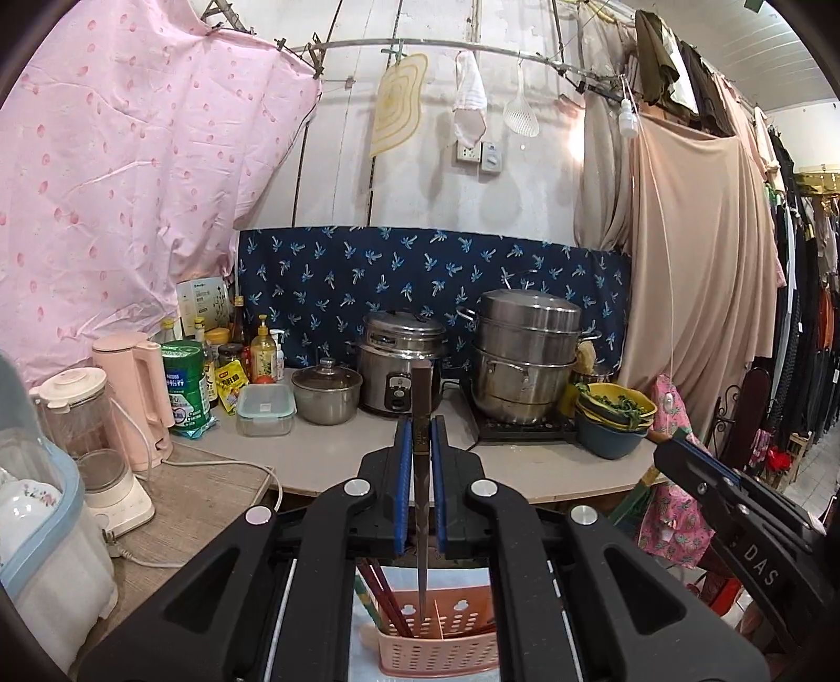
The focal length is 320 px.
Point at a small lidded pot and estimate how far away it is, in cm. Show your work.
Location: (326, 389)
Opposite edges: (321, 359), (336, 425)
Size in pixels = sqrt((336 - 321)^2 + (425 - 359)^2) = 68 px
Actual size: about 17.4 cm
Distance from the camera = focal length * actual size / size in pixels = 320 * 17.4 / 68 = 81.9 cm
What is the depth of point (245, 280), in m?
1.032
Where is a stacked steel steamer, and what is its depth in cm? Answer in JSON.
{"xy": [528, 356], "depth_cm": 73.3}
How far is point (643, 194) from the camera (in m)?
0.882
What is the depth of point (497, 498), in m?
0.074
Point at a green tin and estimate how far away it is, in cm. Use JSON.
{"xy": [183, 385], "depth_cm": 56.4}
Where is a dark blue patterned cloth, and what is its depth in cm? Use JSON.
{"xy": [430, 284], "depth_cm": 105.3}
